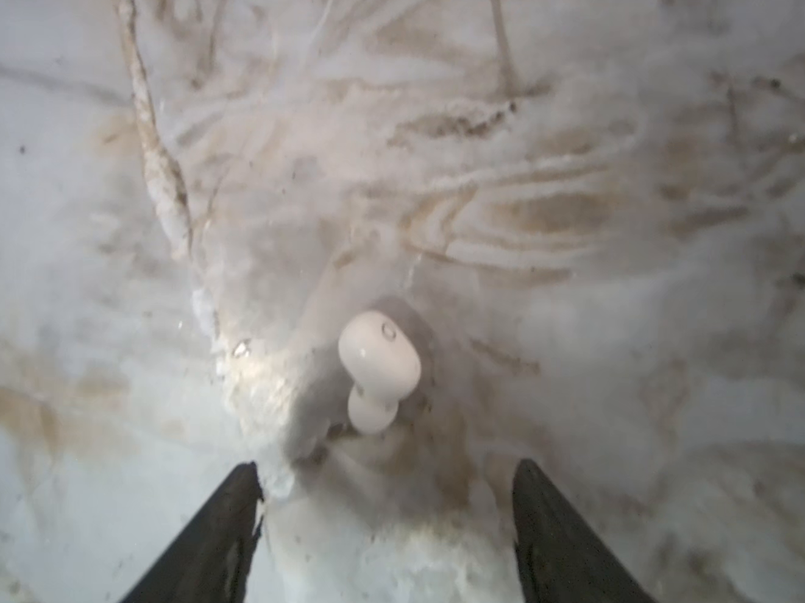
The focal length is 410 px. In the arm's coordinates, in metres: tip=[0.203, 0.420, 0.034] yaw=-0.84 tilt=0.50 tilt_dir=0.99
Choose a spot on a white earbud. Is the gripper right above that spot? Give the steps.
White earbud: at (377, 371)
Where the gripper would land: (389, 456)
Offset right in the picture ≈ -0.001 m
Offset up in the picture ≈ 0.024 m
Picture right, in the arm's axes = (cos(yaw), sin(yaw)) = (cos(-0.84), sin(-0.84)) = (0.667, -0.745)
Picture up, in the arm's axes = (-sin(yaw), cos(yaw)) = (0.745, 0.667)
Move = offset right × picture right + offset up × picture up = -0.001 × (0.667, -0.745) + 0.024 × (0.745, 0.667) = (0.017, 0.017) m
Target = tip + move = (0.203, 0.420) + (0.017, 0.017) = (0.220, 0.437) m
Length of the move = √(0.017² + 0.017²) = 0.024 m
Lined up (within 0.02 m)? 0.024 ≥ 0.02, so no
